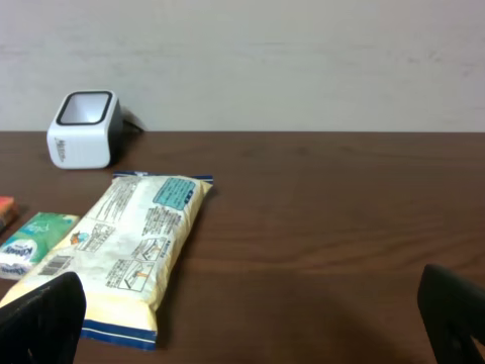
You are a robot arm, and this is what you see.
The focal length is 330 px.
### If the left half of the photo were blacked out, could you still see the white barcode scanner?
no

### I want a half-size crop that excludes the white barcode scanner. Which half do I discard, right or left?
left

